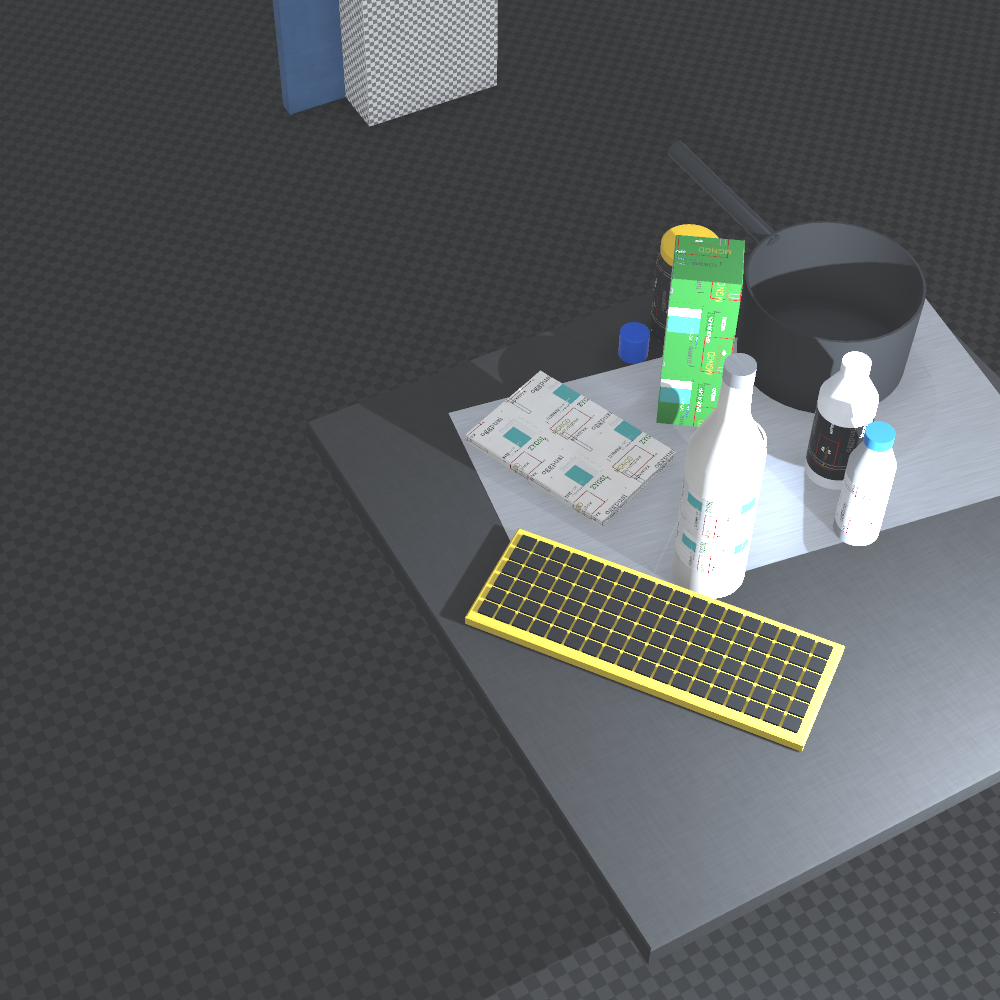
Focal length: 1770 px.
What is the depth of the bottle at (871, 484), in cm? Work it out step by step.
Actual size ≈ 4.7 cm
Edge pixels: (844, 477), (890, 489)
Apparent size = √((890 − 844)² + (489 − 477)²) = 48 px
Depth = focal length × actual size / apparent size = 1770 × 4.7 / 48 = 173.3 cm
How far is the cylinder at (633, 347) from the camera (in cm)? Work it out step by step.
Actual size ≈ 4.7 cm
Edge pixels: (632, 363), (636, 322)
Apparent size = √((636 − 632)² + (363 − 322)²) = 41 px
Depth = focal length × actual size / apparent size = 1770 × 4.7 / 41 = 202.9 cm
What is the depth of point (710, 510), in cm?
171.2
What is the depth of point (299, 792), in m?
2.65
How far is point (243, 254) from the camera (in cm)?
343.2
